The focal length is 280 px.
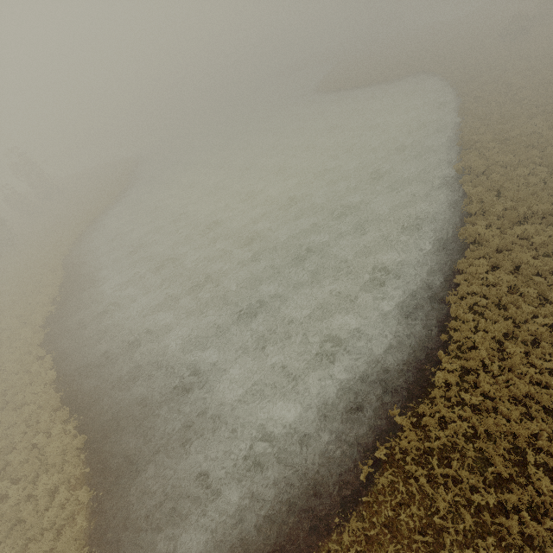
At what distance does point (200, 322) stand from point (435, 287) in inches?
504

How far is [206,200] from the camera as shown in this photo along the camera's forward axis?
29.0 meters

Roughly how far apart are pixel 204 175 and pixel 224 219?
507 inches

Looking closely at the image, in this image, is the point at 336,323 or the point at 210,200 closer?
the point at 336,323

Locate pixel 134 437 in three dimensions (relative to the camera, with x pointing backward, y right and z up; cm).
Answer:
(-1229, -632, -716)

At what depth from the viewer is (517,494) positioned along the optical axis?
773 centimetres

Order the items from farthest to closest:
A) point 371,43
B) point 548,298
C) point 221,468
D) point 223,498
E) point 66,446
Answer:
point 371,43, point 66,446, point 548,298, point 221,468, point 223,498

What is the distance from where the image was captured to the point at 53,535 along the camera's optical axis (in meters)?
10.0

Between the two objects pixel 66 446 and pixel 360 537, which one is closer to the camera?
pixel 360 537

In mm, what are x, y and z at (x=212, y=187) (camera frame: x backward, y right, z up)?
(-31109, -7243, 9965)

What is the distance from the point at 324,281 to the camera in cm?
1608

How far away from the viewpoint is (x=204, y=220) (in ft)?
84.6

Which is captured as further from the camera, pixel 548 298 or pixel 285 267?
pixel 285 267

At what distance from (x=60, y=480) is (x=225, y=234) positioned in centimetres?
1724

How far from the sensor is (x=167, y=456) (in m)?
11.3

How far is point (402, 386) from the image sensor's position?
35.1 ft

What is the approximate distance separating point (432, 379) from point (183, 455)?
33.7ft

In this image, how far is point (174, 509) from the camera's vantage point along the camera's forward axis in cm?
998

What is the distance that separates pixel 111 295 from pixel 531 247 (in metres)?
25.9

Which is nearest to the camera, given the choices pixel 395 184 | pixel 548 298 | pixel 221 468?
pixel 221 468
